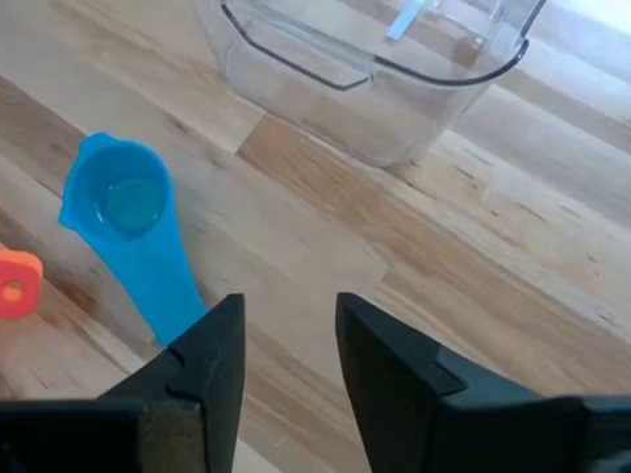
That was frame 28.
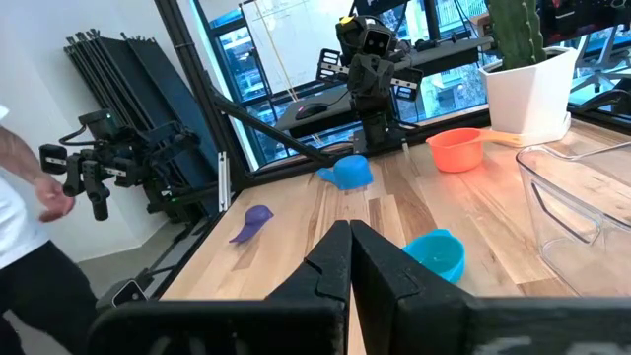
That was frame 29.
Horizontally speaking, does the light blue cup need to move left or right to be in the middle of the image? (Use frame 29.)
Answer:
left
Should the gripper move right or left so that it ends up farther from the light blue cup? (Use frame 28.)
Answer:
right
